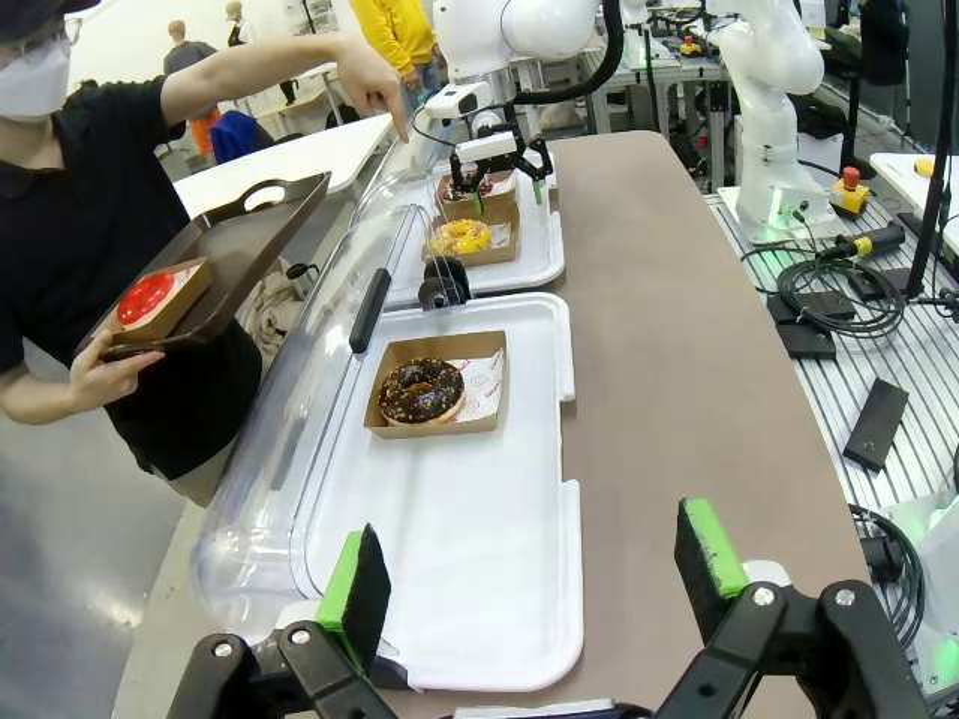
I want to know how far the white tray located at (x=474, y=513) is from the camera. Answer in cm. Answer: 47.8 centimetres.
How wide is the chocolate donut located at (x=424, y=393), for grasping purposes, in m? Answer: 0.092 metres.
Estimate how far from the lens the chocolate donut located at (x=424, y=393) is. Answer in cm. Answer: 56.7 centimetres.
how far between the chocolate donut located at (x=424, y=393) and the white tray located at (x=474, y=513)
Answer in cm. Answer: 14.7 centimetres.
